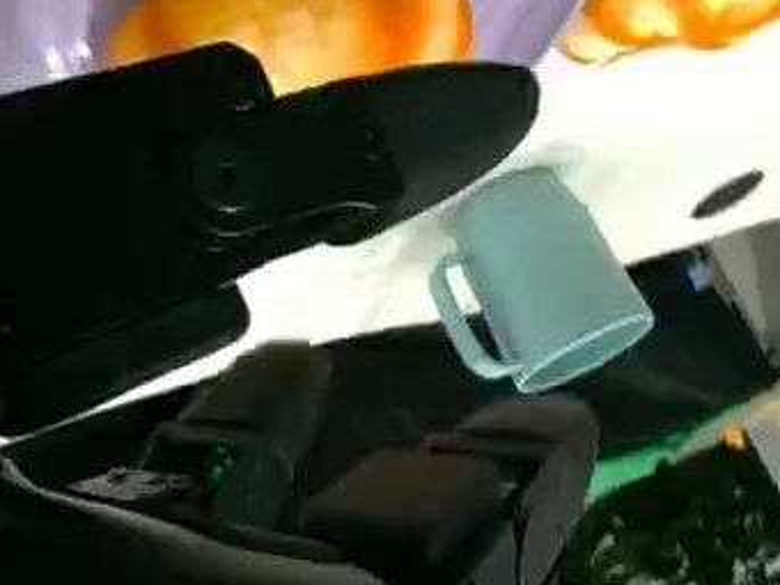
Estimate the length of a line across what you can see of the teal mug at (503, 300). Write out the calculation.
Actual size: about 9.4 cm
Edges: (449, 336), (603, 237)
Size in the image = sqrt((603 - 449)^2 + (336 - 237)^2) = 183 px
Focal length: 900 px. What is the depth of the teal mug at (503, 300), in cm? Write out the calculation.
Depth = focal length * actual size / size in the image = 900 * 9.4 / 183 = 46.2 cm
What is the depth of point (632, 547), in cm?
419.5
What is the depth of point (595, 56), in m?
0.33
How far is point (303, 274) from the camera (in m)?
0.46
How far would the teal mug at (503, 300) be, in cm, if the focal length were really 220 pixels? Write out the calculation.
Depth = focal length * actual size / size in the image = 220 * 9.4 / 183 = 11.3 cm
